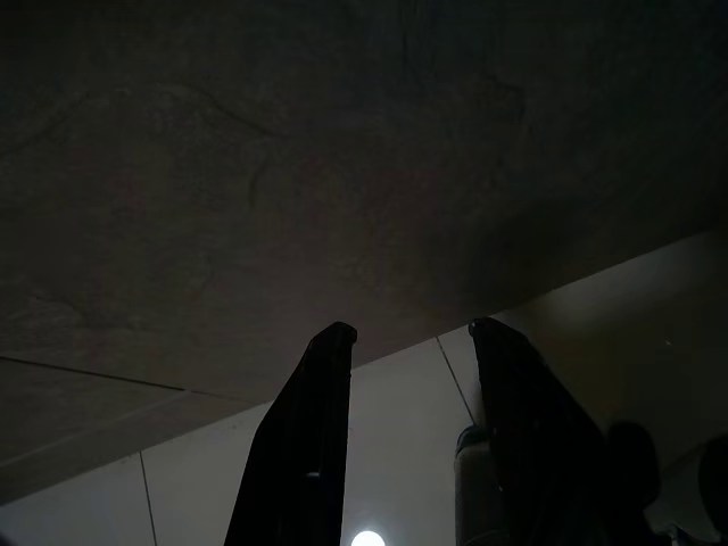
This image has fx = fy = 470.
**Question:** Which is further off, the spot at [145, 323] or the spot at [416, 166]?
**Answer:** the spot at [145, 323]

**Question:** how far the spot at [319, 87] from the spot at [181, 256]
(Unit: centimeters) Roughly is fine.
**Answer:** 12 centimeters

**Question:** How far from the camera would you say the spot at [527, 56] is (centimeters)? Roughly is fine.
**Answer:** 19 centimeters

